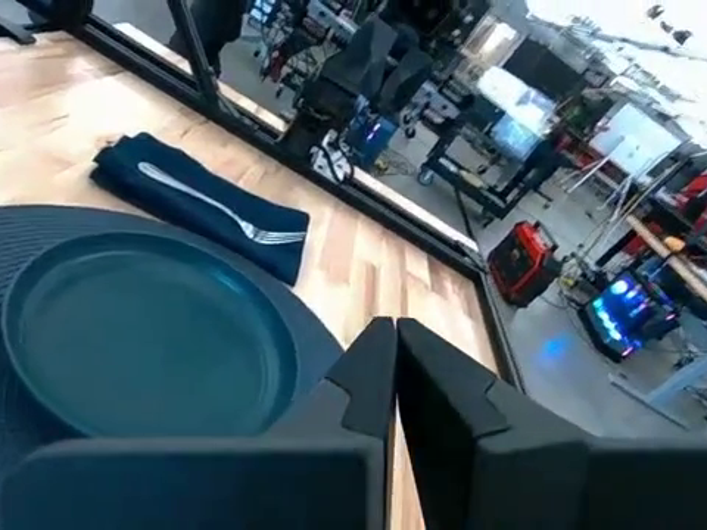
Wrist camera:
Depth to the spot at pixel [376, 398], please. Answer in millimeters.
~68 mm.

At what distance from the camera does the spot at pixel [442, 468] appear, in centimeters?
~7.2 cm.

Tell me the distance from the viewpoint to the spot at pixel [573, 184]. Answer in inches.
~150.6 in.

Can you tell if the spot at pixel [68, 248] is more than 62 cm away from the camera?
No.

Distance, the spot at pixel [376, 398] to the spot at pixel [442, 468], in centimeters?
~1.6 cm.

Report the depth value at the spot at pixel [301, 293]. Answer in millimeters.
~503 mm.

